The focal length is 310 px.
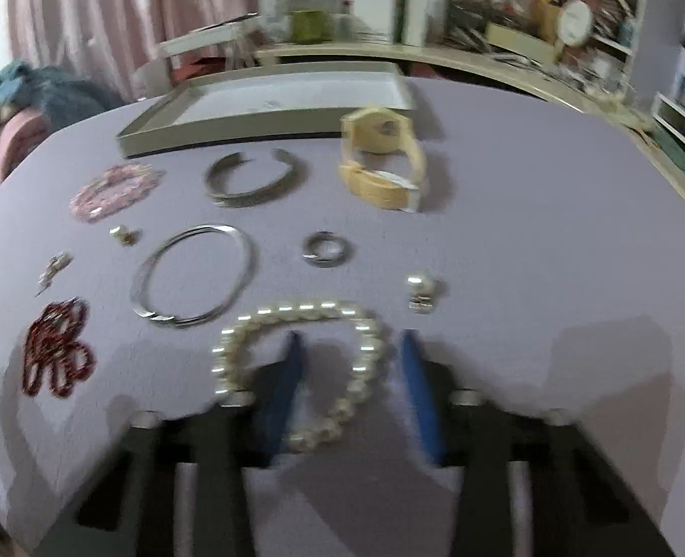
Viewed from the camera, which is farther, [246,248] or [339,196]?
[339,196]

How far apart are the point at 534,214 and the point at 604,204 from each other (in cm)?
9.9

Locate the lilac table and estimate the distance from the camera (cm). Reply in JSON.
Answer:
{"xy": [531, 217], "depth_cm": 18.2}

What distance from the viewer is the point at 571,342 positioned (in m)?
0.124

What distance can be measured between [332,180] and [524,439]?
0.618 ft

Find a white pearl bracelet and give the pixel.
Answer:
(299, 313)

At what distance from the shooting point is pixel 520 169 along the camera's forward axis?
22.0cm

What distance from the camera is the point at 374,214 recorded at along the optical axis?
183mm

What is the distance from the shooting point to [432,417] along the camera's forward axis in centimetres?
7.6

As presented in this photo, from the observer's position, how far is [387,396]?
0.383 ft

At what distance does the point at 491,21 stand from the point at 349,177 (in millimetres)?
1003

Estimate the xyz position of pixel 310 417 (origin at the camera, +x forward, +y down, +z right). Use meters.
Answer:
(0.112, 0.054, -0.013)

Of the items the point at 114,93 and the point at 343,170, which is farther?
the point at 114,93

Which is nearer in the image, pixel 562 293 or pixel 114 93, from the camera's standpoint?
pixel 562 293

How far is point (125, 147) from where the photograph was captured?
0.241 metres

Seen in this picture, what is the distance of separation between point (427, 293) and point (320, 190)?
10.2 cm

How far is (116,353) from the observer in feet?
0.412

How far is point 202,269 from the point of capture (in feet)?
0.520

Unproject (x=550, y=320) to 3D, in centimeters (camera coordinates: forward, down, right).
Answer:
(13.3, 2.3, 10.6)
